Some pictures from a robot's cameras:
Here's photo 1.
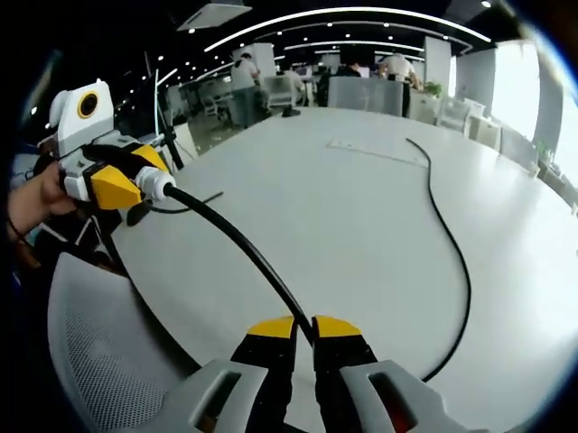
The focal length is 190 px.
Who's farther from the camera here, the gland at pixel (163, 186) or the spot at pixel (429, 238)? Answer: the spot at pixel (429, 238)
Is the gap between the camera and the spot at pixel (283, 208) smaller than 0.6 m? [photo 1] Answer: yes
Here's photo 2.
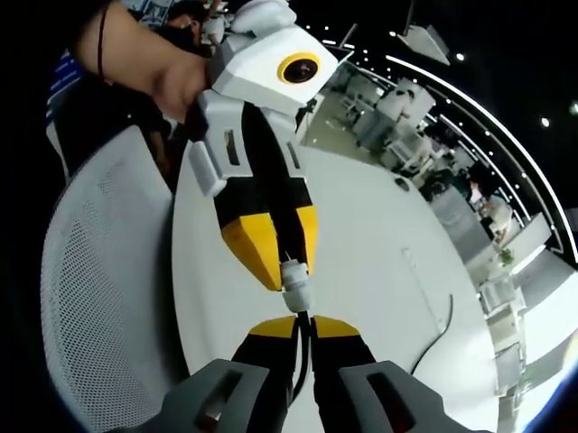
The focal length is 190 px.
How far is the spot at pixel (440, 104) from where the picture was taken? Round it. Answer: 2.95 m
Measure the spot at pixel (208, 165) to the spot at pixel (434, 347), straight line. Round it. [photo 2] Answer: 0.61 m
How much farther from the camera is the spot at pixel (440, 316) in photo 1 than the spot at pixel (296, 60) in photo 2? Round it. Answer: 0.08 m
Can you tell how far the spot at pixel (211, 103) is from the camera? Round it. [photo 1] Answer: 3.77 m
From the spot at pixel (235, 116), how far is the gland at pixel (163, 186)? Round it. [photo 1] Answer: 4.01 m
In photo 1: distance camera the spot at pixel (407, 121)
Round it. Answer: 0.74 m
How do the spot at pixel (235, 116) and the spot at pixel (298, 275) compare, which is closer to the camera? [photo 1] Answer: the spot at pixel (298, 275)
